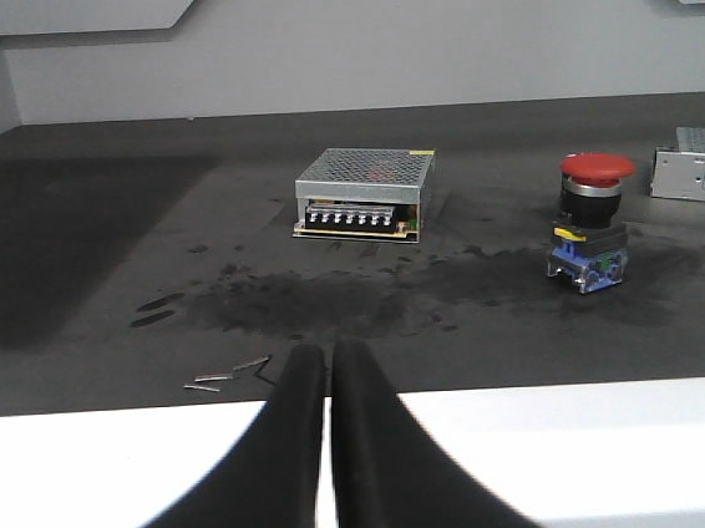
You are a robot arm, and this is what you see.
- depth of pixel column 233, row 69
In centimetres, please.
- 89.7 centimetres
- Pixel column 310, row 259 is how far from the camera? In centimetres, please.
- 43.0 centimetres
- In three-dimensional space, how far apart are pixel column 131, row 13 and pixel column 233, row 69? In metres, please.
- 0.157 metres
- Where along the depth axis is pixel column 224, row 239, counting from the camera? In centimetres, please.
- 46.9 centimetres
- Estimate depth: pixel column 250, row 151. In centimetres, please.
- 71.7 centimetres
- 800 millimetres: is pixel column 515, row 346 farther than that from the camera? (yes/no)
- no
